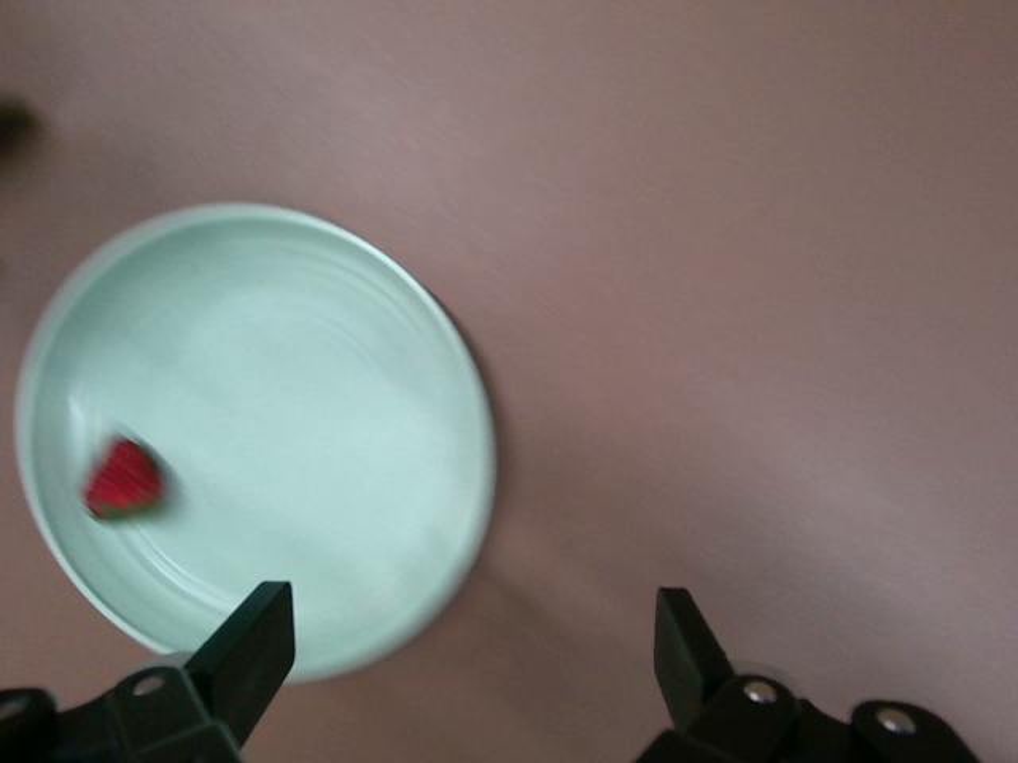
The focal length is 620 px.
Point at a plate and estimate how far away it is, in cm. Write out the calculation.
Pixel: (320, 399)
Opposite edges: (17, 386), (494, 490)
Apparent size = sqrt((494 - 17)^2 + (490 - 386)^2) = 488 px
Real size ≈ 20.2 cm
Distance from the camera = focal length * real size / apparent size = 620 * 20.2 / 488 = 25.7 cm
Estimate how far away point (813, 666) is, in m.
0.280
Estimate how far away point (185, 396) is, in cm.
27.4
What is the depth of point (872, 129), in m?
0.255
